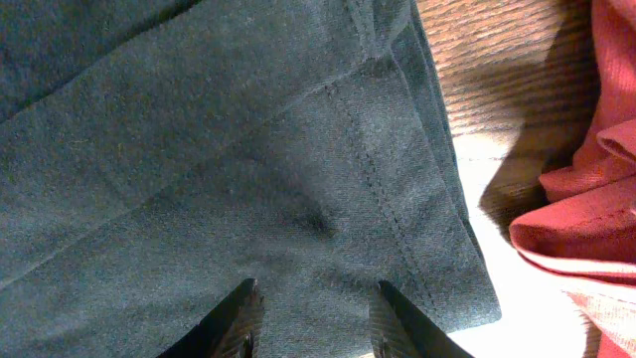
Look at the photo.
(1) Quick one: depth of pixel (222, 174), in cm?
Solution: 12 cm.
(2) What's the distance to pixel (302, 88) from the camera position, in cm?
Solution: 11 cm.
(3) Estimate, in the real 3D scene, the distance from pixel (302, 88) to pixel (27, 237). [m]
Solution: 0.13 m.
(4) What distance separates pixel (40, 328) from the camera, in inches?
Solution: 6 in.
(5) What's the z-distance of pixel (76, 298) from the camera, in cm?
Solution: 14 cm.
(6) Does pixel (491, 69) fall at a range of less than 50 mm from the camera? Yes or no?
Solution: No.
